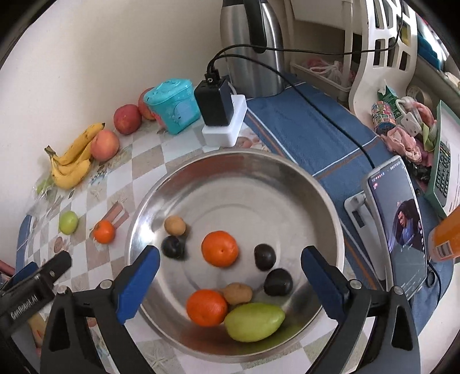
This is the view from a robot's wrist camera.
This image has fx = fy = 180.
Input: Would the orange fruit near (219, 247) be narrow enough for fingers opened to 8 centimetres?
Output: Yes.
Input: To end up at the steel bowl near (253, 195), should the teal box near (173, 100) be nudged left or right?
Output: right
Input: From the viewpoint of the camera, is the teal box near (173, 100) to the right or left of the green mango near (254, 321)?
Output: left
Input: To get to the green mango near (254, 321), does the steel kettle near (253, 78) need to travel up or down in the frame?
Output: down
